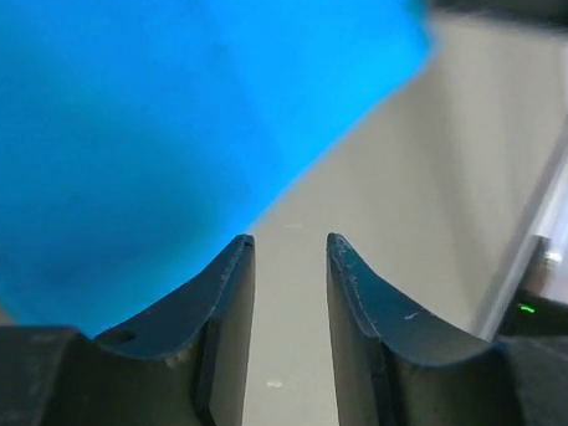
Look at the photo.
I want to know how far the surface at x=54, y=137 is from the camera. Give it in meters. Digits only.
0.138
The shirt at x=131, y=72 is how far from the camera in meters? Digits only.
0.151
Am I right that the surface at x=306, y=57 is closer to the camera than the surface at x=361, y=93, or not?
Yes
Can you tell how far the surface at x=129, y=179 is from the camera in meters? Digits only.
0.158
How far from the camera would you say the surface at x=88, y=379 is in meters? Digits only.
0.040
